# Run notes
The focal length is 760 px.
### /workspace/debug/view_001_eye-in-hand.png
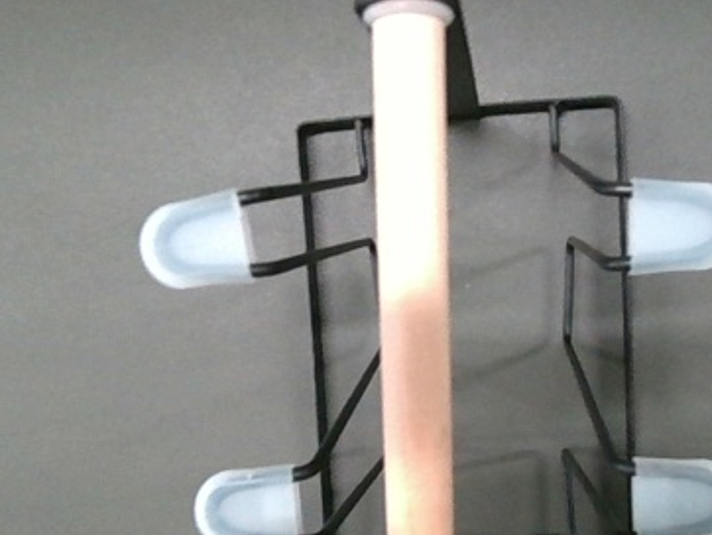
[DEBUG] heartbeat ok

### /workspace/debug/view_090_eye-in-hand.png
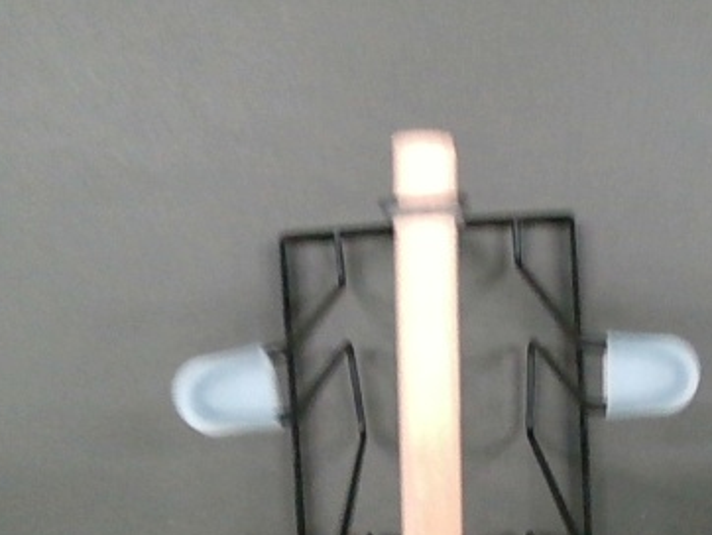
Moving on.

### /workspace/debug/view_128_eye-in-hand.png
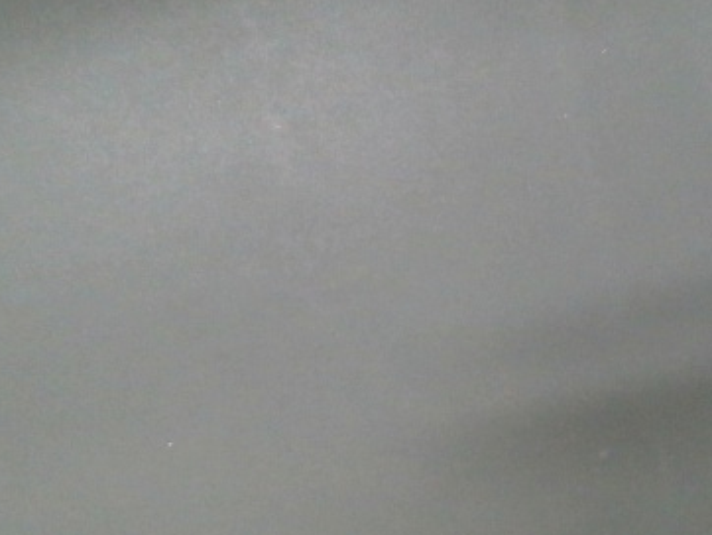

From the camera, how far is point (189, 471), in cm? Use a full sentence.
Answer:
Point (189, 471) sits 59 cm from the camera.
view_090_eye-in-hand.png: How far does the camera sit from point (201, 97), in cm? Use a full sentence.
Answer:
Point (201, 97) has a depth from the camera of 35 cm.
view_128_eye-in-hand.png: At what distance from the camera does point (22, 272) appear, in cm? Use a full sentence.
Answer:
Point (22, 272) has a depth from the camera of 59 cm.
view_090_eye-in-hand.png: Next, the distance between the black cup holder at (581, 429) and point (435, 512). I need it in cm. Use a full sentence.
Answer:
The straight-line distance between the black cup holder at (581, 429) and point (435, 512) is 19 cm.
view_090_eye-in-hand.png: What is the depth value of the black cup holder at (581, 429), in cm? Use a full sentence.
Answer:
The estimated depth of the black cup holder at (581, 429) from the camera is 33 cm.
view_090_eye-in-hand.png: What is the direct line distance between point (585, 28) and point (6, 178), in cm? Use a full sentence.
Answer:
The Euclidean distance from point (585, 28) to point (6, 178) measures 27 cm.
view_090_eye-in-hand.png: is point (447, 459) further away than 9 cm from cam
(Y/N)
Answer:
Y
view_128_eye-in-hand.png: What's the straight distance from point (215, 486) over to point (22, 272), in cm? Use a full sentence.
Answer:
In the real scene, point (215, 486) and point (22, 272) are separated by 21 cm, point to point.
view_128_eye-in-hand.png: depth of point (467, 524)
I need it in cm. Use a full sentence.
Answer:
Point (467, 524) appears at a camera distance of 57 cm.
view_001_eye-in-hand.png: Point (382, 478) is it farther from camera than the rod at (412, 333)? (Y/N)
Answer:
Y
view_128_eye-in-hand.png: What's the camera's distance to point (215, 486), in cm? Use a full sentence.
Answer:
The camera sees point (215, 486) at a depth of 59 cm.
